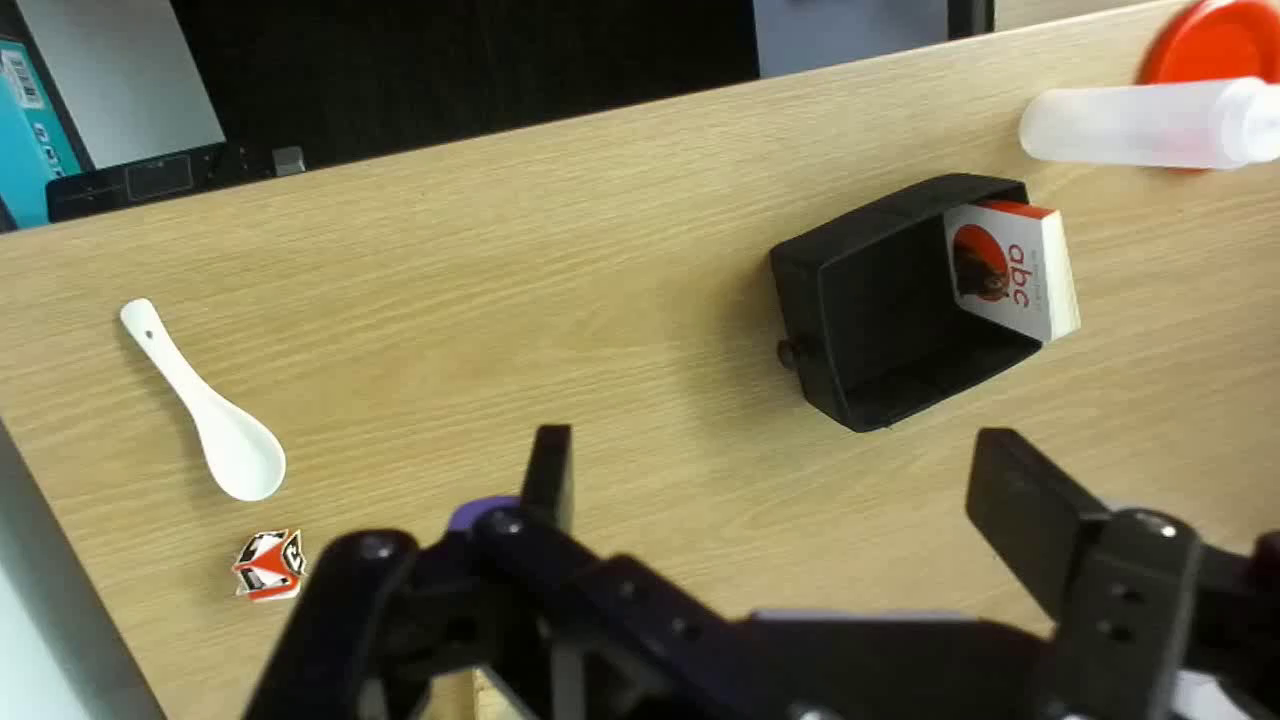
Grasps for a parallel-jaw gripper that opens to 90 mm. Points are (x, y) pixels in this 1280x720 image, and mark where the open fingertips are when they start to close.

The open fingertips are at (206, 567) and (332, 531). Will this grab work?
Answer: Yes

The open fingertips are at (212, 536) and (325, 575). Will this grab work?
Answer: Yes

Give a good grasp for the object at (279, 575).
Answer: [[225, 544], [317, 562]]

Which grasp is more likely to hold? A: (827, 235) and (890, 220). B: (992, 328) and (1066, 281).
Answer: B

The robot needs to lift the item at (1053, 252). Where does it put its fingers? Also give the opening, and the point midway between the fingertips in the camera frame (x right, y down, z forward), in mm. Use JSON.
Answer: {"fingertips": [[894, 178], [908, 238]], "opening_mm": 46, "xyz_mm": [186, -110, 520]}

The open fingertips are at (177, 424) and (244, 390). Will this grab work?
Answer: Yes

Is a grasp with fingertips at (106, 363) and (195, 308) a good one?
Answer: No

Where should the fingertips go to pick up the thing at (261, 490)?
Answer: [[175, 445], [254, 389]]

